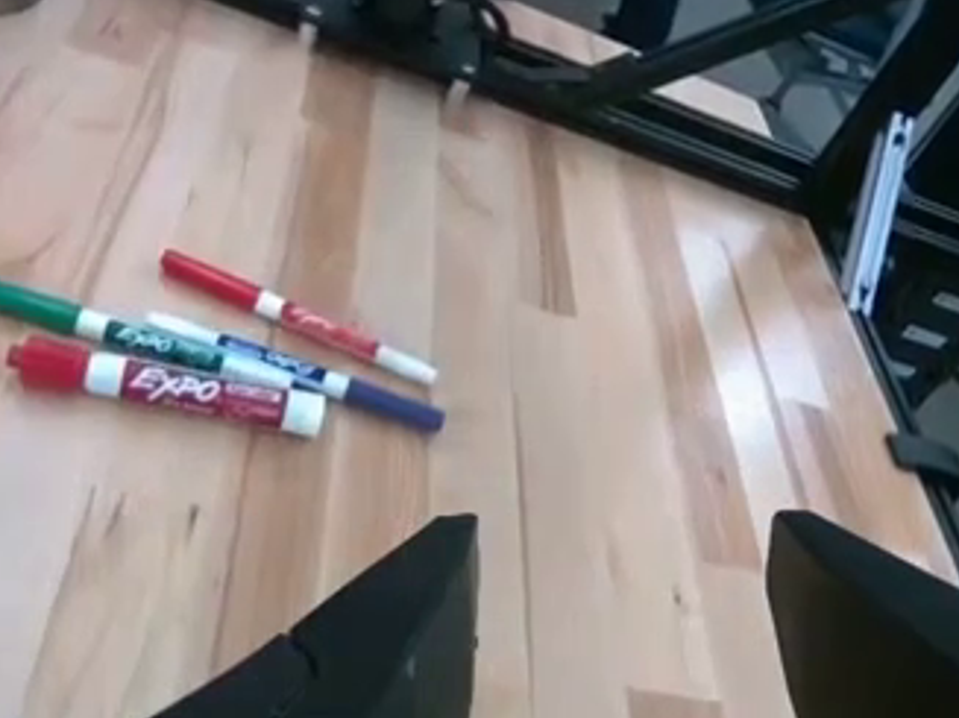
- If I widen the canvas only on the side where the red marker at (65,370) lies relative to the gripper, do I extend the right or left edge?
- Left.
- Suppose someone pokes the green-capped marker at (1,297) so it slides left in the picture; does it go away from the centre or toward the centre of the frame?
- Away from the centre.
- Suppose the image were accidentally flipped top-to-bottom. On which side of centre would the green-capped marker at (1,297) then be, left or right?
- Left.
